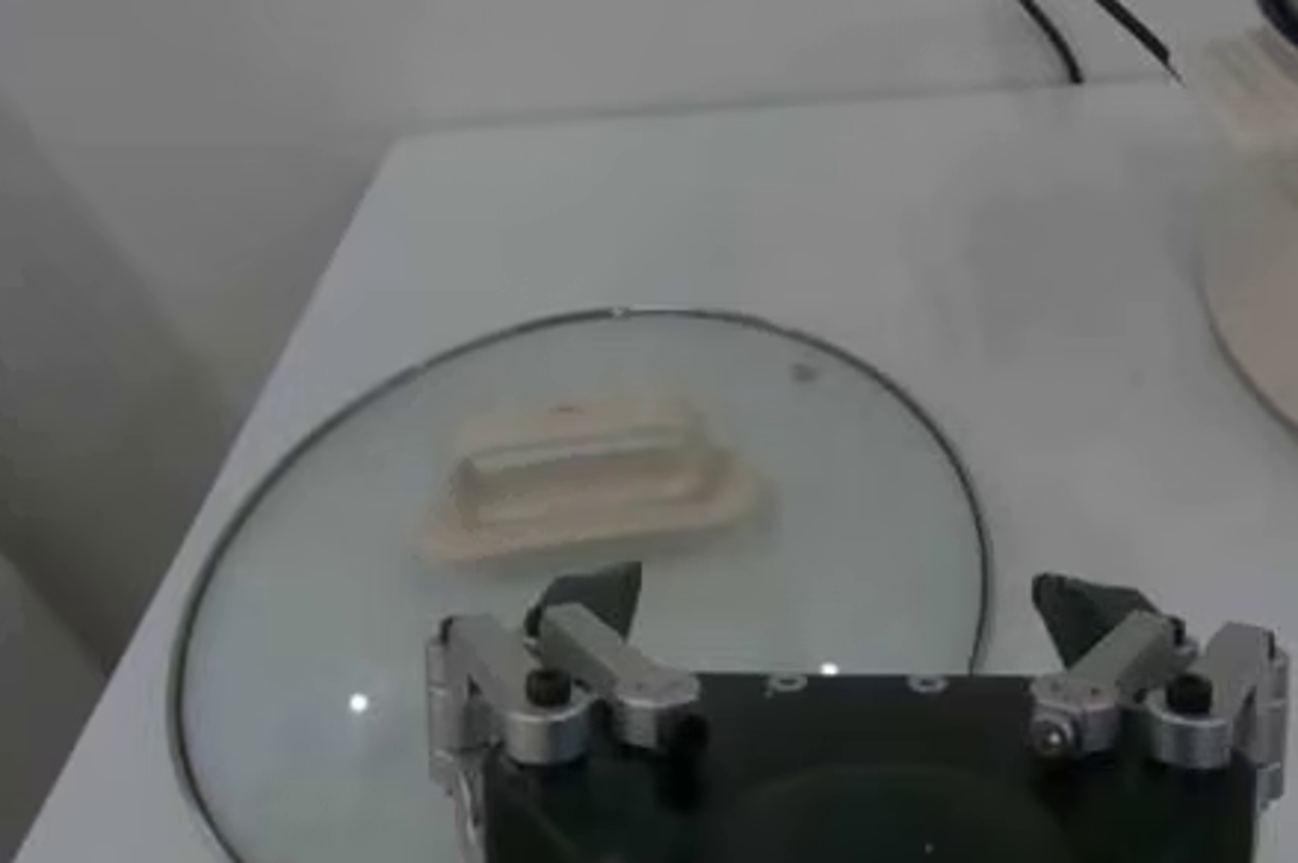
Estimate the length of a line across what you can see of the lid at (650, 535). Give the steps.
Actual size ≈ 28.7 cm
Endpoints: (174, 741), (926, 417)
Apparent size = √((926 − 174)² + (741 − 417)²) = 819 px
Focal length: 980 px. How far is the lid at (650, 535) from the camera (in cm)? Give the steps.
Depth = focal length × actual size ÷ apparent size = 980 × 28.7 ÷ 819 = 34.3 cm
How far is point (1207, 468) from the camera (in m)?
0.39
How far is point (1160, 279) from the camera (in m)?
0.49
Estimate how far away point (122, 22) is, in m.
0.58
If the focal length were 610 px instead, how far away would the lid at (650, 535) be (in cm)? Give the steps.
Depth = focal length × actual size ÷ apparent size = 610 × 28.7 ÷ 819 = 21.4 cm
